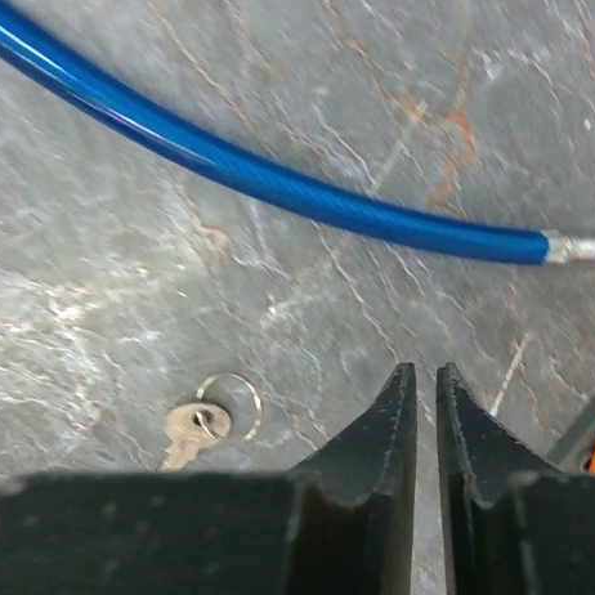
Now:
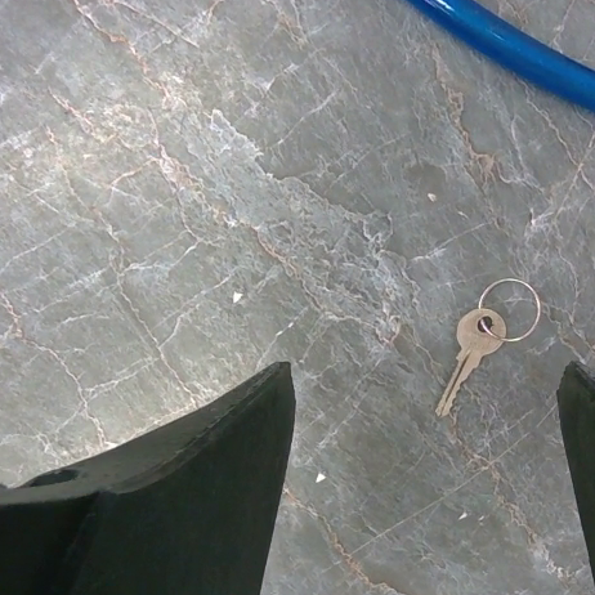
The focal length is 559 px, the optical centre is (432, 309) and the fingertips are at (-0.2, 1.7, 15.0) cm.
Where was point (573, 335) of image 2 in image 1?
[312, 430]
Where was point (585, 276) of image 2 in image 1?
[331, 371]
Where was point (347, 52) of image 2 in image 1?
[25, 82]
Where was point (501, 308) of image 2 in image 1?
[227, 399]
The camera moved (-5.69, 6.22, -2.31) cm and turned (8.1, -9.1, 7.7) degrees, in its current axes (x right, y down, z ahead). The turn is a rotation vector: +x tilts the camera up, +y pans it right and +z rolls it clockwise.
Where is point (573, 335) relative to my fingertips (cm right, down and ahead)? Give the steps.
Same point in image 1: (312, 430)
Lens distortion: small
Without the rotation = (312, 430) rotated by (-8.1, 9.1, -7.7) degrees = (422, 522)
Parallax in y = 522 - 335 = 187 px
Pixels from centre = 522 - 309 = 213 px
Depth = (focal length · move down - pixels from centre · move ahead) / parallax = (559 · 6.22 - 213 · (-2.31)) / 187 = (3476.98 - (-492.03)) / 187 = 3969.01 / 187 = 21.2 cm
Right of the camera = (x - centre x) · depth / focal length = (573 - 432) · 21.2 / 559 = 5.3 cm
Down from the camera = (y - centre y) · depth / focal length = (335 - 309) · 21.2 / 559 = 1.0 cm
From the fingertips = (right, down, depth) - fingertips = (5.3, 1.0, 21.2) - (-0.2, 1.7, 15.0) = (5.5, -0.7, 6.2) cm
Between the fingers? no
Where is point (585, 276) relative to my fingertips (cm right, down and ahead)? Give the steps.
Same point in image 1: (331, 371)
Lens distortion: small
Without the rotation = (331, 371) rotated by (-8.1, 9.1, -7.7) degrees = (434, 459)
Parallax in y = 459 - 276 = 183 px
Pixels from centre = 459 - 309 = 150 px
Depth = (focal length · move down - pixels from centre · move ahead) / parallax = (559 · 6.22 - 150 · (-2.31)) / 183 = (3476.98 - (-346.5)) / 183 = 3823.48 / 183 = 20.9 cm
Right of the camera = (x - centre x) · depth / focal length = (585 - 432) · 20.9 / 559 = 5.7 cm
Down from the camera = (y - centre y) · depth / focal length = (276 - 309) · 20.9 / 559 = -1.2 cm
From the fingertips = (right, down, depth) - fingertips = (5.7, -1.2, 20.9) - (-0.2, 1.7, 15.0) = (5.9, -2.9, 5.9) cm
Between the fingers? no
